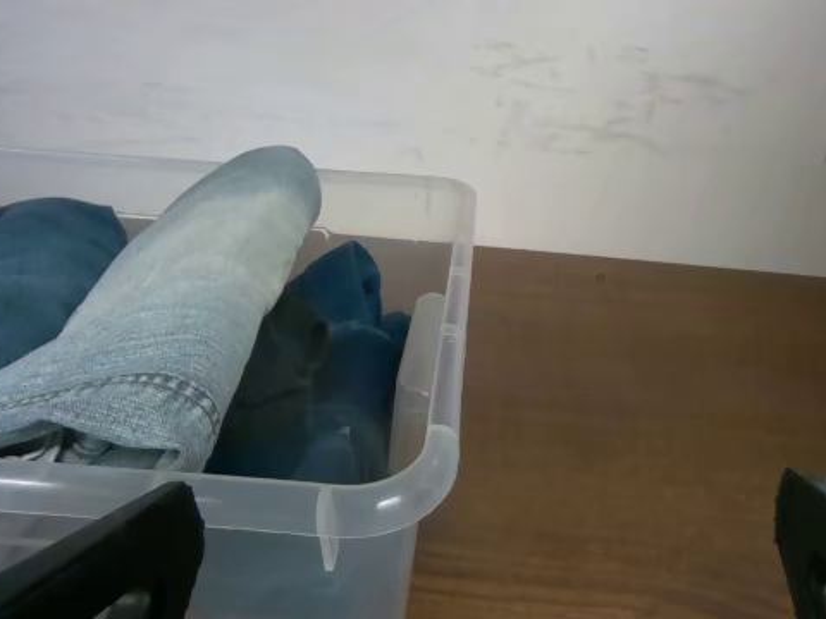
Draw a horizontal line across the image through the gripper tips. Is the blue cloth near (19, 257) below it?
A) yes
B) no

B

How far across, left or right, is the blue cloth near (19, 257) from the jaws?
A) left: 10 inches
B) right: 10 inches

A

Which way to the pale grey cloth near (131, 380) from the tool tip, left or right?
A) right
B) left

B

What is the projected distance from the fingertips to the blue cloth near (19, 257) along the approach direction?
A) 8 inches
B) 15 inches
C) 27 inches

A

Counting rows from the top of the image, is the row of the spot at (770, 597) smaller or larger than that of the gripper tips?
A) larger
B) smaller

A

